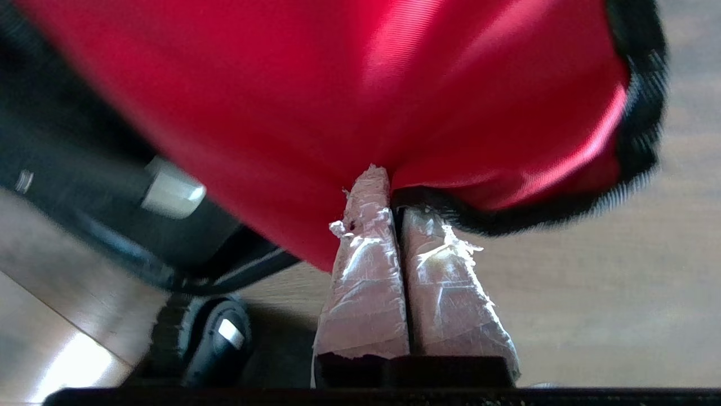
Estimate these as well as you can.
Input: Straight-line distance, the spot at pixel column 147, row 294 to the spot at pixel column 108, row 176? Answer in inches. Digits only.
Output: 15.9
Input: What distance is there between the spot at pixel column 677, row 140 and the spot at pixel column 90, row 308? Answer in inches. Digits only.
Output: 32.7
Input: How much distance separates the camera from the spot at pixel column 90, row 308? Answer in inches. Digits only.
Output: 24.1
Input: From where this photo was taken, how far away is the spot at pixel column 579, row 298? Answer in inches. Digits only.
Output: 18.1
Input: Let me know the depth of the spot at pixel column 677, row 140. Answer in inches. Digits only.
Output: 12.6
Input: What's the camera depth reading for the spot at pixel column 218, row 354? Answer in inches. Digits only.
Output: 18.8
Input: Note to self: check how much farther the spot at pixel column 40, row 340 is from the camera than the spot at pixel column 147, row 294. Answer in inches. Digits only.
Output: 5.0
